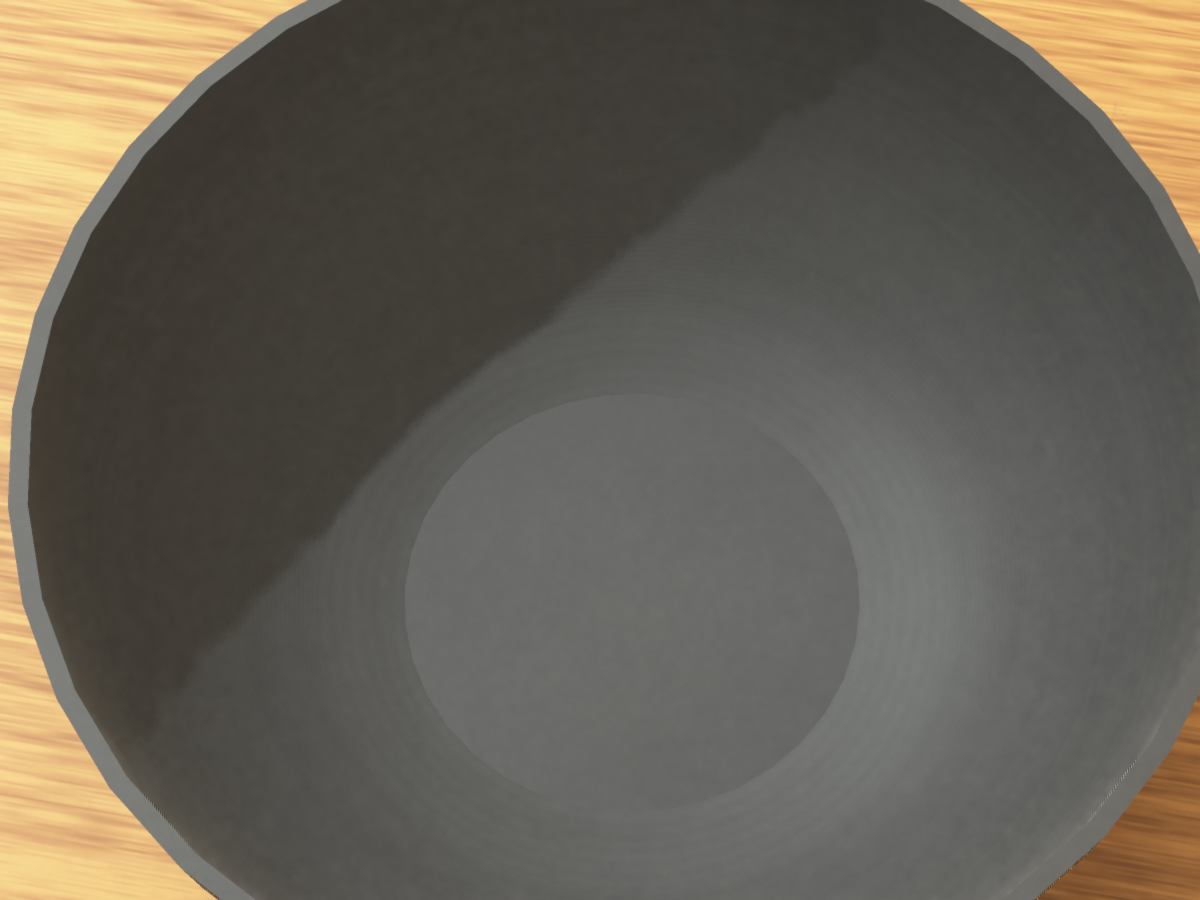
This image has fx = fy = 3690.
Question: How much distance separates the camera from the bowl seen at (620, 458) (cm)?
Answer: 62.3 centimeters

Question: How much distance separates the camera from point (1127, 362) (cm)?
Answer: 59.0 centimeters

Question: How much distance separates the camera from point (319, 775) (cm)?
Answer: 59.0 centimeters

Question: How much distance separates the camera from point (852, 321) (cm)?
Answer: 62.4 centimeters

